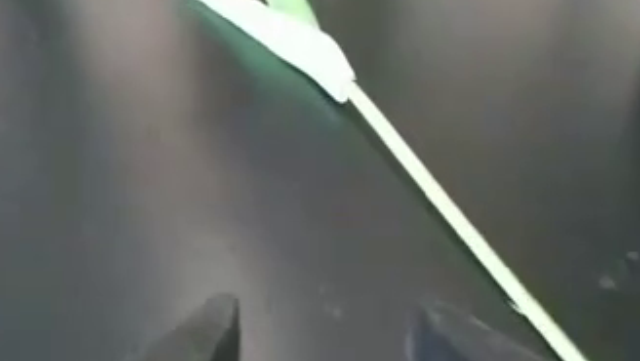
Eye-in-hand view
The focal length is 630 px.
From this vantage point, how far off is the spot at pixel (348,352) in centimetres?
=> 17.1 cm.
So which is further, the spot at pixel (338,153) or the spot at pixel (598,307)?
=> The spot at pixel (338,153).
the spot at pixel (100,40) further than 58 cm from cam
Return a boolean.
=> False
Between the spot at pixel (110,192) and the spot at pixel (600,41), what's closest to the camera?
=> The spot at pixel (110,192).
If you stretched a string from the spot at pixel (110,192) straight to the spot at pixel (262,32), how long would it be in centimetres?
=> 8.8 cm.
